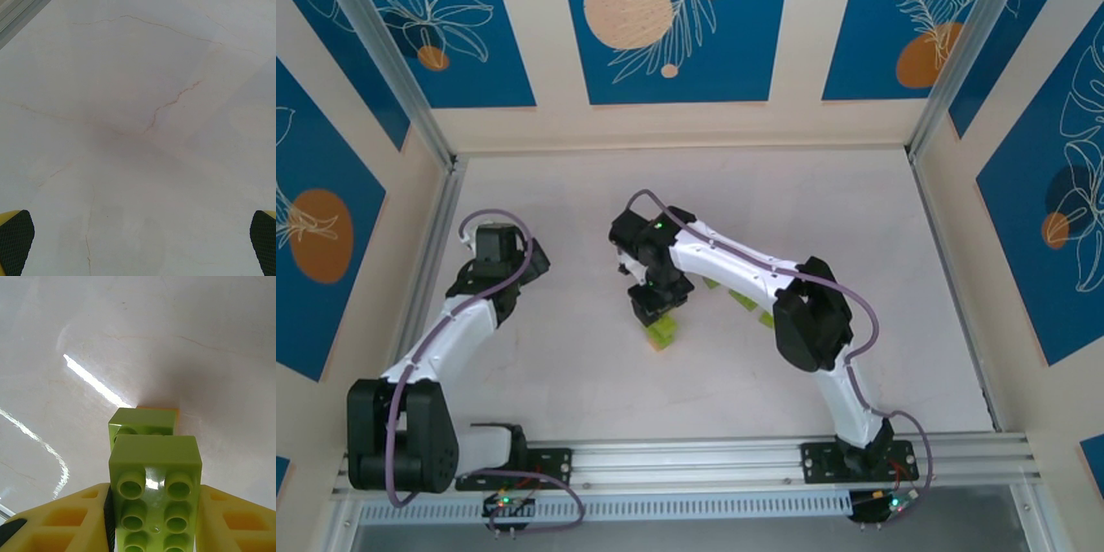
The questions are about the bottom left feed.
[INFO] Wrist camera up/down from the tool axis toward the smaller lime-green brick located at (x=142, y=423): Up.
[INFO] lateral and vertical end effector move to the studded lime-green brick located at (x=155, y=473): Right 0 centimeters; up 2 centimeters.
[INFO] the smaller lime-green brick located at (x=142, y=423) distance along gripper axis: 3 centimeters.
